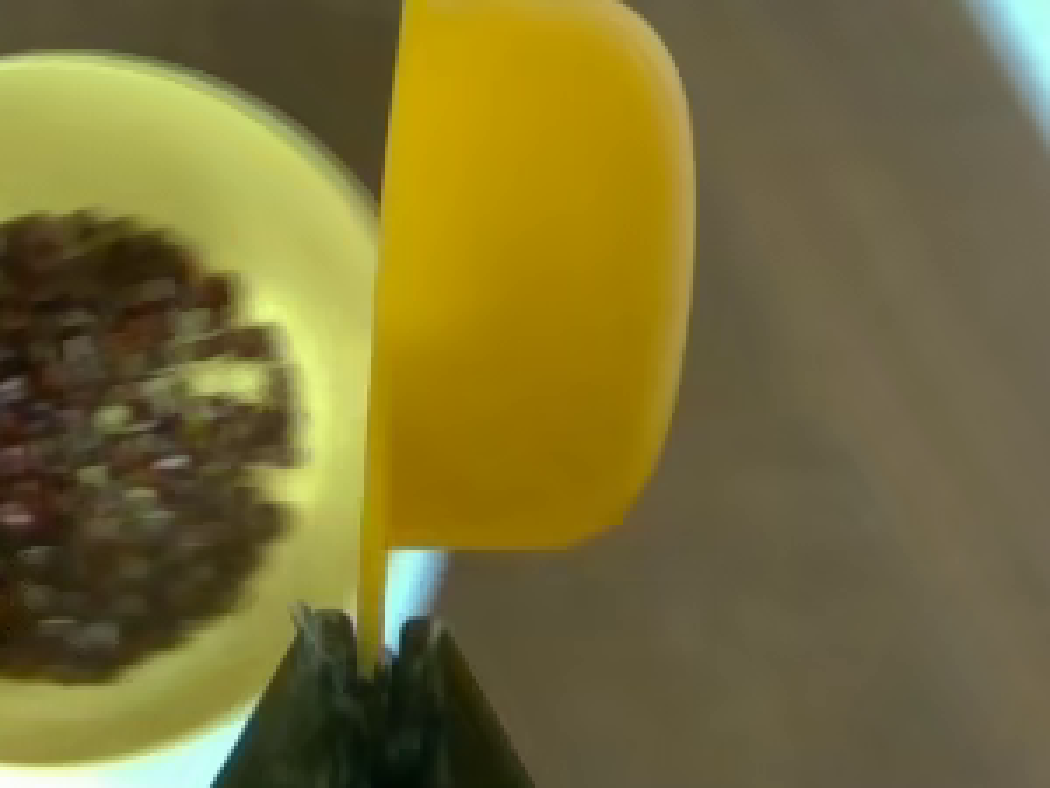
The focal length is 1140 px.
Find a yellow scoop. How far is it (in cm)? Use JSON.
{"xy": [533, 271], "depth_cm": 10.7}
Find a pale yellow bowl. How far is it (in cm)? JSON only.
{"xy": [5, 138], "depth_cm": 21.5}
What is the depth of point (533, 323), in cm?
10.7
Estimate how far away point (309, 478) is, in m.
0.231
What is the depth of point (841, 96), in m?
0.369
